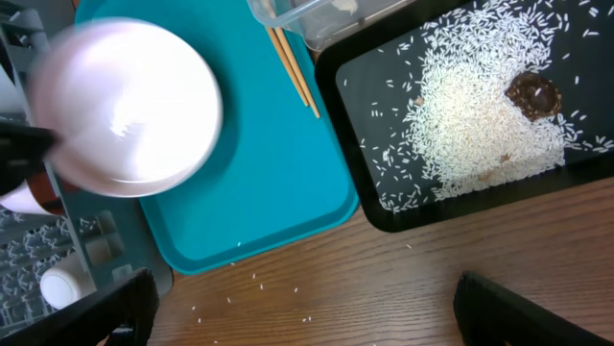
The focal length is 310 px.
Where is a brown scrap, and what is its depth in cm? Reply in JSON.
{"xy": [534, 93], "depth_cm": 25.5}
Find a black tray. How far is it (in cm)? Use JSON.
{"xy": [385, 216], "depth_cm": 32.7}
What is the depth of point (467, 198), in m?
0.295
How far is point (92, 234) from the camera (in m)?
0.390
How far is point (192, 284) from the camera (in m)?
0.444
